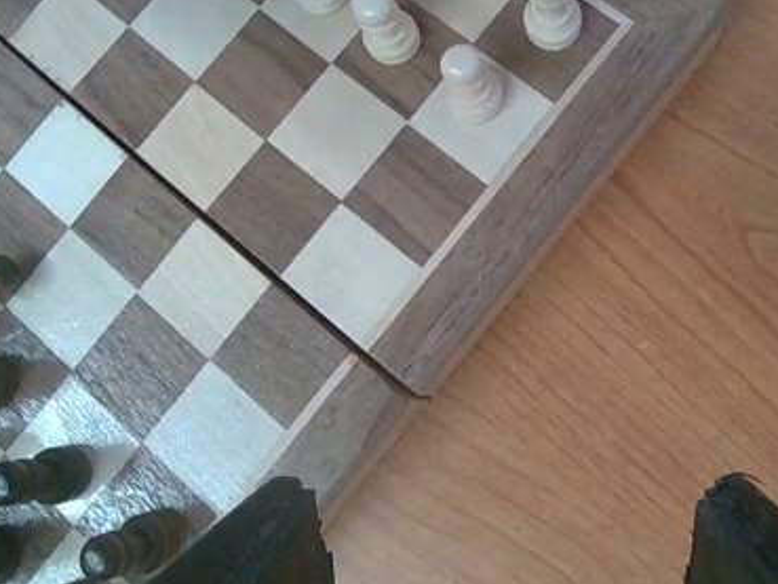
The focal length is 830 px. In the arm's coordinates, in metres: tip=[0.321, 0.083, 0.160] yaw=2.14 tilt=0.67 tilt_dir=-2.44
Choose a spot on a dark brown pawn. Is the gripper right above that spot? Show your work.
Dark brown pawn: at (150, 536)
Where the gripper would land: (561, 454)
Offset right in the picture ≈ -0.108 m
Offset up in the picture ≈ -0.021 m
Picture right, in the arm's axes = (cos(yaw), sin(yaw)) = (cos(2.14), sin(2.14)) = (-0.539, 0.842)
Picture up, in the arm's axes = (-sin(yaw), cos(yaw)) = (-0.842, -0.539)
Move = offset right × picture right + offset up × picture up = -0.108 × (-0.539, 0.842) + (-0.021) × (-0.842, -0.539) = (0.076, -0.080) m
New position = tip + move = (0.321, 0.083) + (0.076, -0.080) = (0.397, 0.003) m
Distance to move = √(0.076² + (-0.080)²) = 0.110 m
Lined up (within 0.02 m)? 0.110 ≥ 0.02, so no
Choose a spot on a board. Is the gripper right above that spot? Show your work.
Board: at (165, 355)
Where the gripper would land: (561, 454)
Offset right in the picture ≈ -0.112 m
Offset up in the picture ≈ 0.028 m
Picture right, in the arm's axes = (cos(yaw), sin(yaw)) = (cos(2.14), sin(2.14)) = (-0.539, 0.842)
Picture up, in the arm's axes = (-sin(yaw), cos(yaw)) = (-0.842, -0.539)
Move = offset right × picture right + offset up × picture up = -0.112 × (-0.539, 0.842) + 0.028 × (-0.842, -0.539) = (0.037, -0.109) m
New position = tip + move = (0.321, 0.083) + (0.037, -0.109) = (0.358, -0.026) m
Distance to move = √(0.037² + (-0.109)²) = 0.115 m
Lined up (within 0.02 m)? 0.115 ≥ 0.02, so no
